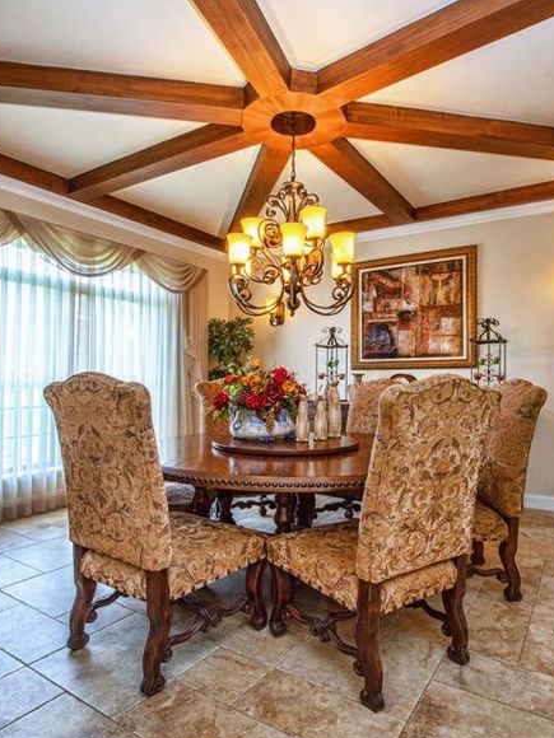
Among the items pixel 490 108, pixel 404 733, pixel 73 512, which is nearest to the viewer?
pixel 404 733

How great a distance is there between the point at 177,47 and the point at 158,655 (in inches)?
105

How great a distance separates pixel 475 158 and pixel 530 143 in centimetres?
62

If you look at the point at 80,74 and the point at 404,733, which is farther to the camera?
the point at 80,74

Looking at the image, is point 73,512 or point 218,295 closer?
point 73,512

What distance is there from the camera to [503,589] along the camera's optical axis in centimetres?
244

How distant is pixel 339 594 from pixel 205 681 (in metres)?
0.61

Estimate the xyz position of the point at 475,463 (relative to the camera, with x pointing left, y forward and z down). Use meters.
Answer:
(-0.74, 1.69, 0.36)

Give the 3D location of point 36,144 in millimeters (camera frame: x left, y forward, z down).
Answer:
(1702, 3284, -1588)

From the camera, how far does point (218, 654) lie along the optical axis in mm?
1876

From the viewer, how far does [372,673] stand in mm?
1557

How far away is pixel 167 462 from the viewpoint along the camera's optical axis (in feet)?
6.86

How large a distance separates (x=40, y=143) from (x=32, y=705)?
10.9 ft

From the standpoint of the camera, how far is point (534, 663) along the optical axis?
5.94 ft

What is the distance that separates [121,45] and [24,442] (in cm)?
288

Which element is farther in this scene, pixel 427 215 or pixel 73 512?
pixel 427 215

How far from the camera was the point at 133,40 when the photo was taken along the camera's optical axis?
86.4 inches

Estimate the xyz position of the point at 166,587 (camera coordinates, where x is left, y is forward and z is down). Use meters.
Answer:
(0.40, 1.65, 0.79)

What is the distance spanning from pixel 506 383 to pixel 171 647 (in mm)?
2102

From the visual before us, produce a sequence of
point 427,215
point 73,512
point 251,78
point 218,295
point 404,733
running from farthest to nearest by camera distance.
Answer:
point 218,295 > point 427,215 > point 251,78 > point 73,512 > point 404,733

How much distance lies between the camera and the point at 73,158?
3.49 metres

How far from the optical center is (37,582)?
2541 mm

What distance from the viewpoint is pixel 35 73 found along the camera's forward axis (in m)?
2.39
